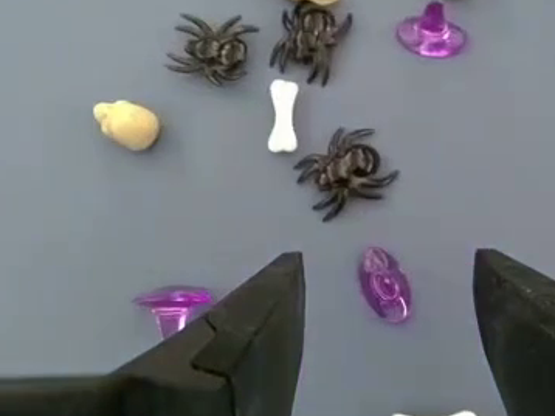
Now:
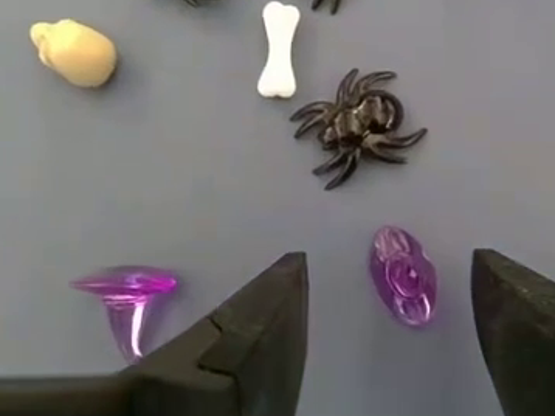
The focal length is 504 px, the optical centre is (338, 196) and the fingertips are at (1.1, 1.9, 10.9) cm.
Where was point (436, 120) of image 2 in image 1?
[407, 164]
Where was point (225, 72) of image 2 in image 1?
[242, 134]
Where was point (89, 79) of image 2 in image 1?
[139, 145]
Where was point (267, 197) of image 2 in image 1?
[277, 229]
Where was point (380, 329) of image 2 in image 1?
[368, 326]
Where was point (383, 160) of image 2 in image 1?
[365, 197]
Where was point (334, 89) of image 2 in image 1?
[326, 144]
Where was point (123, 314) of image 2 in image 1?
[171, 322]
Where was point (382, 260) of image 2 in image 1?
[368, 273]
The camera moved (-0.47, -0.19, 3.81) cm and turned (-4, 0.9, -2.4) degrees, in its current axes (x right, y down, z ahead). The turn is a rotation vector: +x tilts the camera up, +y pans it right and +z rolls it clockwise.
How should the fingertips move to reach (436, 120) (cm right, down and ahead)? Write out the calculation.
Same point in image 1: (407, 164)
Lens distortion: small
Without the rotation = (407, 164) rotated by (4, -0.9, 2.4) degrees = (401, 131)
Disparity in x = 401 - 436 = -35 px
Pixels from centre = 401 - 338 = 63 px
Depth = (focal length · move right - pixels from centre · move ahead) / disparity = (504 · (-0.47) - 63 · 3.81) / (-35) = (-236.88 - 240.03) / (-35) = -476.91 / (-35) = 13.6 cm
Right of the camera = (x - centre x) · depth / focal length = (436 - 338) · 13.6 / 504 = 2.6 cm
Down from the camera = (y - centre y) · depth / focal length = (120 - 196) · 13.6 / 504 = -2.1 cm
Offset = (right, down, depth) - fingertips = (2.6, -2.1, 13.6) - (1.1, 1.9, 10.9) = (1.5, -4.0, 2.7) cm
Is that point where the fingertips would close? no
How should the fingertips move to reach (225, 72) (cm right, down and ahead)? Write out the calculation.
Same point in image 1: (242, 134)
Lens distortion: small
Without the rotation = (242, 134) rotated by (4, -0.9, 2.4) degrees = (236, 93)
Disparity in y = 93 - 72 = 21 px
Pixels from centre = 93 - 196 = -103 px
Depth = (focal length · move down - pixels from centre · move ahead) / disparity = (504 · (-0.19) - (-103) · 3.81) / 21 = (-95.76 - (-392.43)) / 21 = 296.67 / 21 = 14.1 cm
Right of the camera = (x - centre x) · depth / focal length = (225 - 338) · 14.1 / 504 = -3.2 cm
Down from the camera = (y - centre y) · depth / focal length = (72 - 196) · 14.1 / 504 = -3.5 cm
Offset = (right, down, depth) - fingertips = (-3.2, -3.5, 14.1) - (1.1, 1.9, 10.9) = (-4.3, -5.4, 3.2) cm
Is that point where the fingertips would close? no
